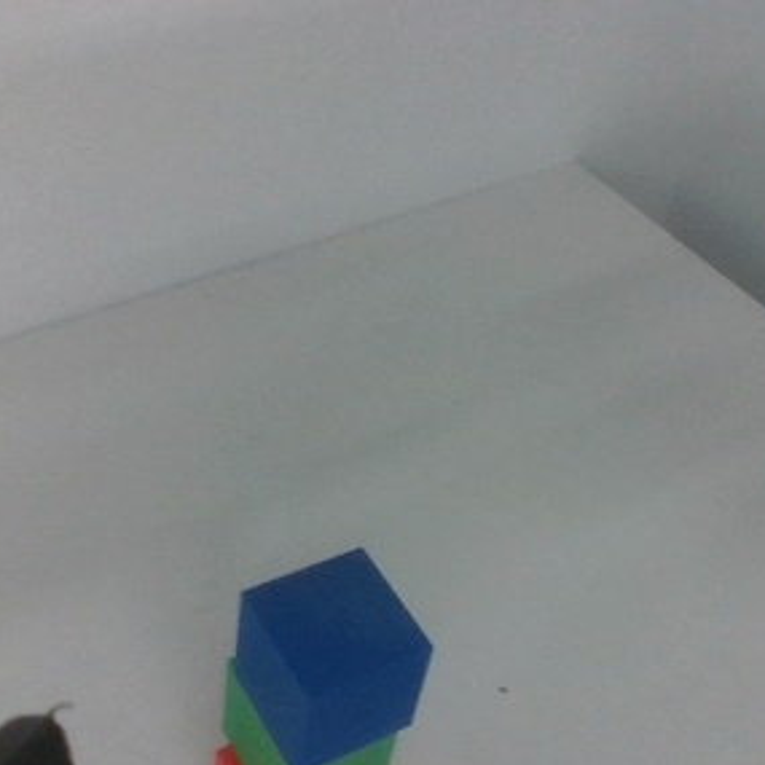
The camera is 49 cm above the tabletop.
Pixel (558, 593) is 0 cm above the tabletop.
